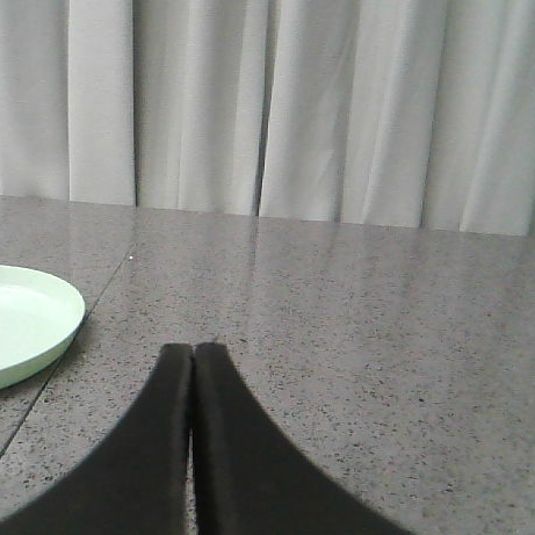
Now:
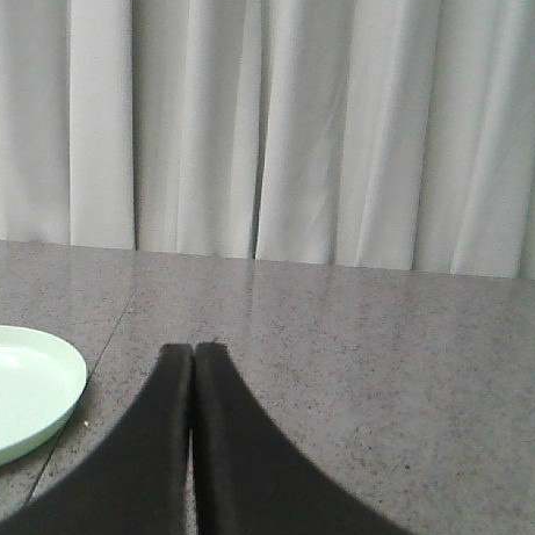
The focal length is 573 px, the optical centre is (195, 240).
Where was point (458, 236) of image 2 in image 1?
[468, 194]
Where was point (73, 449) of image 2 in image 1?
[70, 379]
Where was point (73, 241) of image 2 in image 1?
[72, 196]
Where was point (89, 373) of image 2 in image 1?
[88, 312]
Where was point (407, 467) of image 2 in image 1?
[421, 400]
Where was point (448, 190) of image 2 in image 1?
[458, 147]
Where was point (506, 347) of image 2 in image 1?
[519, 296]
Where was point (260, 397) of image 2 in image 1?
[265, 335]
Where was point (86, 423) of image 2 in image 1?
[84, 355]
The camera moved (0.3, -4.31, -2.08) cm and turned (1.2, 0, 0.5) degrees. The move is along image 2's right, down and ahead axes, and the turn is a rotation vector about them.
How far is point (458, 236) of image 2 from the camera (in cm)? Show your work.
Same point in image 1: (468, 194)
Lens distortion: small
Corrected for the turn = (468, 194) rotated by (-1.2, 0, -0.5) degrees = (467, 204)
Disparity in y = 204 - 236 = -32 px
Pixels from centre = 204 - 240 = -36 px
Depth = (focal length × move down - pixels from centre × move ahead) / disparity = (573 × (-4.31) - (-36) × (-2.08)) / (-32) = (-2469.63 - 74.88) / (-32) = -2544.51 / (-32) = 79.5 cm
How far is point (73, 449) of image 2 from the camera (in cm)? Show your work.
Same point in image 1: (70, 379)
Lens distortion: small
Corrected for the turn = (70, 379) rotated by (-1.2, 0, -0.5) degrees = (71, 393)
Disparity in y = 393 - 449 = -56 px
Pixels from centre = 393 - 240 = 153 px
Depth = (focal length × move down - pixels from centre × move ahead) / disparity = (573 × (-4.31) - 153 × (-2.08)) / (-56) = (-2469.63 - (-318.24)) / (-56) = -2151.39 / (-56) = 38.4 cm
